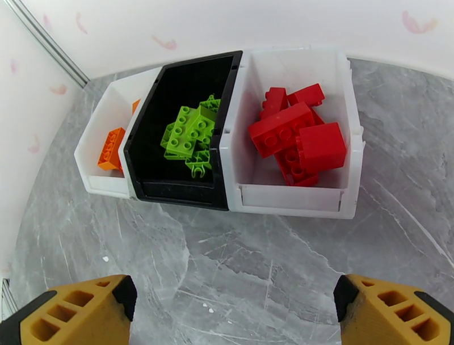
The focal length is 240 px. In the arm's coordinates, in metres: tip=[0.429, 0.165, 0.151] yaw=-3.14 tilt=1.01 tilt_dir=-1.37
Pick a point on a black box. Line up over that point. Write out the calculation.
Black box: at (170, 190)
Going straight down, the gripper lands at: (279, 291)
Offset right in the image ≈ -0.103 m
Offset up in the image ≈ 0.105 m
Image right, in the arm's axes = (cos(yaw), sin(yaw)) = (cos(-3.14), sin(-3.14)) = (-1.000, -0.002)
Image up, in the arm's axes = (-sin(yaw), cos(yaw)) = (0.002, -1.000)
Move = offset right × image right + offset up × image up = -0.103 × (-1.000, -0.002) + 0.105 × (0.002, -1.000) = (0.103, -0.105) m
Target = tip + move = (0.429, 0.165) + (0.103, -0.105) = (0.532, 0.060) m
Length of the move = √(0.103² + (-0.105)²) = 0.147 m
Lined up before moving (within 0.02 m)? 0.147 ≥ 0.02, so no
